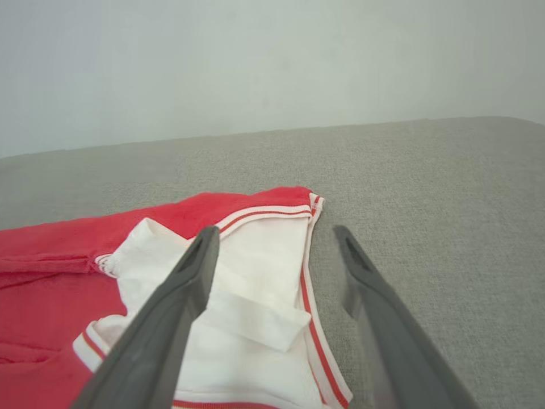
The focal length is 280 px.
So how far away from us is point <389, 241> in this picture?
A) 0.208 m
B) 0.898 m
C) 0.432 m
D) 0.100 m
A

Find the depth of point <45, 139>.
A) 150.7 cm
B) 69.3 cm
B

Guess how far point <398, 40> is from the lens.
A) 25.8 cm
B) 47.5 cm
B

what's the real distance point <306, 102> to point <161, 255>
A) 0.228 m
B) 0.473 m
B

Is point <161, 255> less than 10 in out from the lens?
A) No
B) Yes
B

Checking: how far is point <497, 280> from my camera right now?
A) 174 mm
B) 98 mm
A

